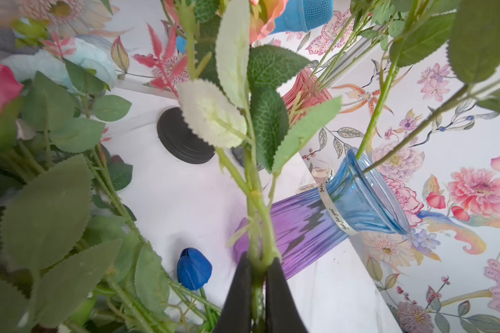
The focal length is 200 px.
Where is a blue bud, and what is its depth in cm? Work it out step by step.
Pixel: (195, 265)
Edge pixels: (180, 257), (205, 283)
Span in the image = √((205 − 180)² + (283 − 257)²) = 36 px
True span ≈ 4.0 cm
Depth = focal length × true span ÷ span in the image = 200 × 4.0 ÷ 36 = 22.2 cm
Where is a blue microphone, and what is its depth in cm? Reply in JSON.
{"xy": [309, 11], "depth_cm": 22.2}
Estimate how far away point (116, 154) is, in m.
0.26
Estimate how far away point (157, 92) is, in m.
0.39
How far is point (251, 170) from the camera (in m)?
0.08
